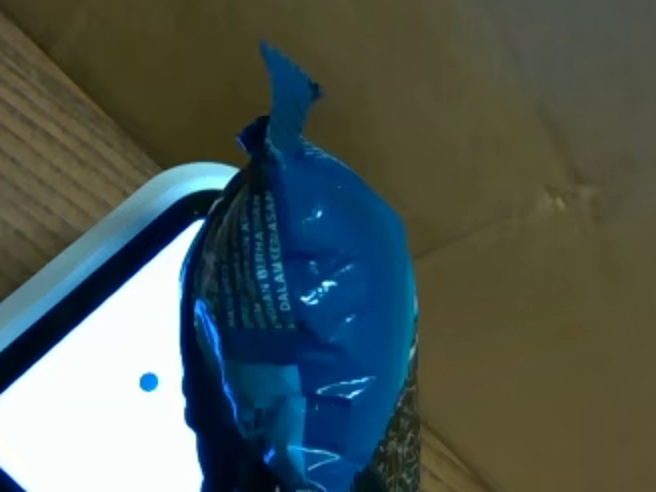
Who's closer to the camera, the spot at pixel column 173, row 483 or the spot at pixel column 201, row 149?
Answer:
the spot at pixel column 173, row 483
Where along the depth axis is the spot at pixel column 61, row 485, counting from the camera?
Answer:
13 cm
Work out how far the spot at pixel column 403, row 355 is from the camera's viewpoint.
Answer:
9 cm
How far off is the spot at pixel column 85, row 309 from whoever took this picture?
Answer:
14 cm
